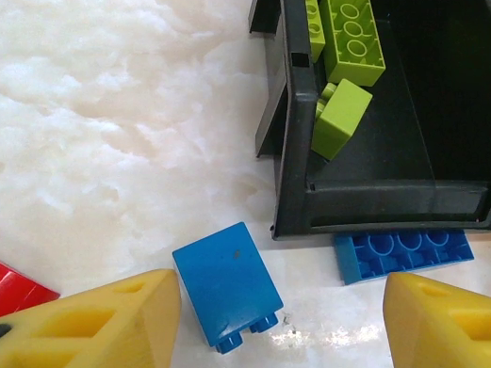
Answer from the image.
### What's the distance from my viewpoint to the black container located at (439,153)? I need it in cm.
22.3 centimeters from the camera.

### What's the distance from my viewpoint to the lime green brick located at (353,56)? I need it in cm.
22.2 centimeters from the camera.

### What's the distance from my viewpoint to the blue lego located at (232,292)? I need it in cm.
14.3 centimeters from the camera.

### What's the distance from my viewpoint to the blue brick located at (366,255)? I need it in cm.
17.9 centimeters from the camera.

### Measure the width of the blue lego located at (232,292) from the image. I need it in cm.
Approximately 3.0 centimeters.

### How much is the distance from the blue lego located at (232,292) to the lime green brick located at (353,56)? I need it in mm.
roughly 150 millimeters

